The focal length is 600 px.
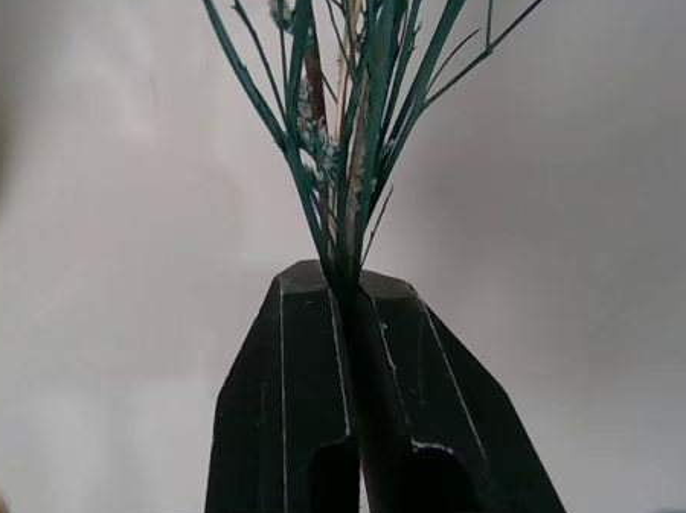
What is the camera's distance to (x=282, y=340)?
0.073 meters

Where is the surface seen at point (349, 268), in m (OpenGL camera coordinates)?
(0.001, -0.002, -0.090)

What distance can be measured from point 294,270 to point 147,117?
0.353 feet

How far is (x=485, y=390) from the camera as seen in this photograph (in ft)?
0.231

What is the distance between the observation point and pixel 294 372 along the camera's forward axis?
68 mm

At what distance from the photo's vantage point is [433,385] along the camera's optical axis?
0.225 feet

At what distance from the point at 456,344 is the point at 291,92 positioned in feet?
0.144

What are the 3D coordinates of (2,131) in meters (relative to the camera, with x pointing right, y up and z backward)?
(-0.107, 0.039, -0.178)

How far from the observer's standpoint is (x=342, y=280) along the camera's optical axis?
9.0cm

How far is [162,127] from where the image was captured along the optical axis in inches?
6.89

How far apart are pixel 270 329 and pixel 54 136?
138 mm

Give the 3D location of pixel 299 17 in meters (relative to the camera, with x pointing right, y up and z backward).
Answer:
(-0.007, 0.036, -0.089)

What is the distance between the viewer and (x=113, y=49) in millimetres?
176

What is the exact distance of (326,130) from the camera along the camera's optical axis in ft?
0.297

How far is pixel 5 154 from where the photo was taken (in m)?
0.178
